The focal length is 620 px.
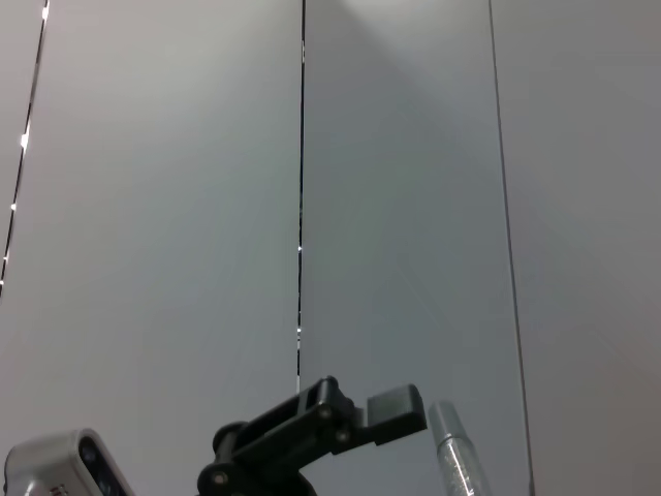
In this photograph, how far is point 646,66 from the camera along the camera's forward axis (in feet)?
1.851

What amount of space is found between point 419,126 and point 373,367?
31.5cm

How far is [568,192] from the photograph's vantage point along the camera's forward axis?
60.7cm

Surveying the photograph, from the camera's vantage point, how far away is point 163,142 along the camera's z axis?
901 mm

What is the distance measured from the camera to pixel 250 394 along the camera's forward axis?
2.897 ft

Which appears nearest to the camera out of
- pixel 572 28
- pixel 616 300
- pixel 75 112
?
pixel 616 300

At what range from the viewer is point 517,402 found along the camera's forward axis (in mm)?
612

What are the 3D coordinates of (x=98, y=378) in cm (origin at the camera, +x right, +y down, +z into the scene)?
(-29.4, 15.9, 77.7)

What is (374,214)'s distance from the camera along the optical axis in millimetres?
853

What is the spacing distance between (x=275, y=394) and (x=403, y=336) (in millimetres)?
244

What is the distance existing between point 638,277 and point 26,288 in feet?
2.186

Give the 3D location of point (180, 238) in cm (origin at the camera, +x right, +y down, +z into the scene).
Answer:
(-22.1, -1.6, 88.0)

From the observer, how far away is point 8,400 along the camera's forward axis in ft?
2.357

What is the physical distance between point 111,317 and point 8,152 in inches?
9.45

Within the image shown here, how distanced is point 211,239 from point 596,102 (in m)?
0.541

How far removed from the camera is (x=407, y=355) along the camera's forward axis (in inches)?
29.56

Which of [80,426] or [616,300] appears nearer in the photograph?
[616,300]

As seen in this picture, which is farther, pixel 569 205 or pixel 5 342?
pixel 5 342

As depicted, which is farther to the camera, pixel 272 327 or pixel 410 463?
pixel 272 327

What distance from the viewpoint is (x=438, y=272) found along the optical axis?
73.3cm

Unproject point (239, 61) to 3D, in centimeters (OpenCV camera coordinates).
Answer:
(-15.8, -30.2, 101.0)

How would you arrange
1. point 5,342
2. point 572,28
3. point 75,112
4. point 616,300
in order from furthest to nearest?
1. point 75,112
2. point 5,342
3. point 572,28
4. point 616,300

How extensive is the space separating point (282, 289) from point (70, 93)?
0.399 meters
